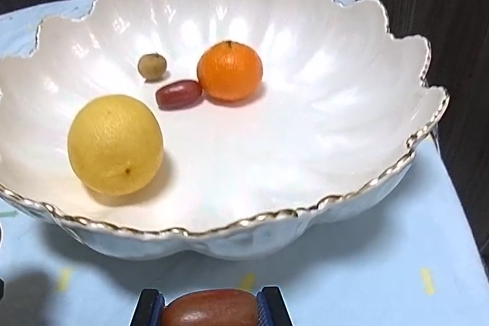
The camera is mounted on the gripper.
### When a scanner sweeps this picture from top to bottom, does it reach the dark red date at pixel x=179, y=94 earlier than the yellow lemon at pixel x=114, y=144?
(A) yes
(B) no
A

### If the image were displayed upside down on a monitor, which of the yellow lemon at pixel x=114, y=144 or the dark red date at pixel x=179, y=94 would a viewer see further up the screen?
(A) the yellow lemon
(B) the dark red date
A

